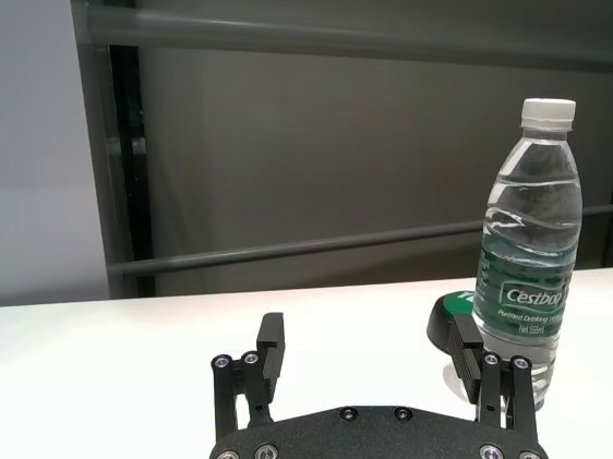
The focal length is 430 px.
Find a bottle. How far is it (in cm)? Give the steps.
Location: (531, 227)
Edge pixels: (483, 242), (575, 258)
Span in pixels = √((575 - 483)² + (258 - 242)²) = 93 px
Actual span ≈ 6.0 cm
Distance from the camera = focal length × actual span / span in pixels = 430 × 6.0 / 93 = 27.7 cm
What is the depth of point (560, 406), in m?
0.33
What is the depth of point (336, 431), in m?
0.10
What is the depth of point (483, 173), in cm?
108.8
